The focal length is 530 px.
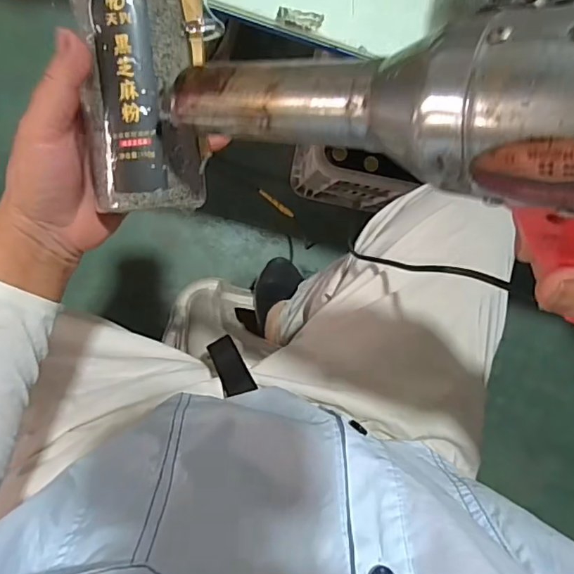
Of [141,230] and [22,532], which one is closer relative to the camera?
[22,532]

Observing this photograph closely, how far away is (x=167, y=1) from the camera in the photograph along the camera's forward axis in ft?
0.897

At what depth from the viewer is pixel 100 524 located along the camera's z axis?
0.843 feet

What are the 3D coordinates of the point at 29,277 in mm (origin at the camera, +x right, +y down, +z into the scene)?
(-144, -7, 302)

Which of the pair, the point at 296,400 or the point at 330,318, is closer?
the point at 296,400

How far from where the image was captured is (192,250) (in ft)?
3.288

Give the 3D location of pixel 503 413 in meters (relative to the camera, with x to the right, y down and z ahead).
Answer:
(0.451, 0.257, 1.129)

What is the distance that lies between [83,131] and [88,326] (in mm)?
341

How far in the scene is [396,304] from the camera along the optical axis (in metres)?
0.488

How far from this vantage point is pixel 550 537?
28.9 cm

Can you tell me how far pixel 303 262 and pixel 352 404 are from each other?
0.573 meters

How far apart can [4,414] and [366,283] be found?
324mm

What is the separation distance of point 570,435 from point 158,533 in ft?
3.391

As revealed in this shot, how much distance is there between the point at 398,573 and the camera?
0.790ft

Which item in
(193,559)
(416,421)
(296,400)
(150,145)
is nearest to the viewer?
(193,559)

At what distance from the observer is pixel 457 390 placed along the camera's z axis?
46.9 cm

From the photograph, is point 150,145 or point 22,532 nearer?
point 22,532

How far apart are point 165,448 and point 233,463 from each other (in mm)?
40

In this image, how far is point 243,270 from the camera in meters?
1.020

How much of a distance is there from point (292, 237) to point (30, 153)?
75.9cm

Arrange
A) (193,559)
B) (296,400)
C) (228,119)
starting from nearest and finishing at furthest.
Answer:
(228,119)
(193,559)
(296,400)

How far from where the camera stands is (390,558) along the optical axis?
0.801ft

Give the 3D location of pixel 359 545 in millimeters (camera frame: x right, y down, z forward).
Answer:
(32, 113, 249)
